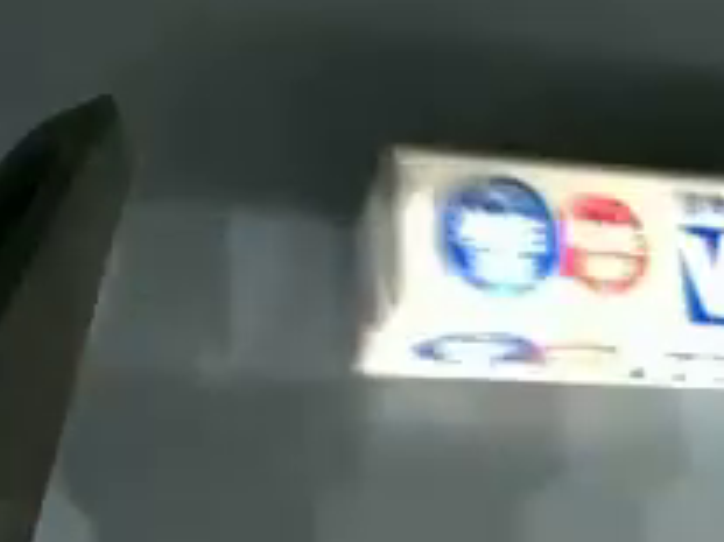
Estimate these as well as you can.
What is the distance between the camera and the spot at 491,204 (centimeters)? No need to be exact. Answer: The spot at 491,204 sits about 22 cm away.
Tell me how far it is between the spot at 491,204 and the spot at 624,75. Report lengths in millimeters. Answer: Estimated: 88 mm.
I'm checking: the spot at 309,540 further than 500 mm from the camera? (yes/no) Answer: no
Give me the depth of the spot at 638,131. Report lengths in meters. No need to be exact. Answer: Around 0.28 m.
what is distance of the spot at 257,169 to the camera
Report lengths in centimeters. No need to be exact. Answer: It's roughly 25 cm from the lens.
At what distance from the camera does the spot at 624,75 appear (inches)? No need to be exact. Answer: About 11 in.
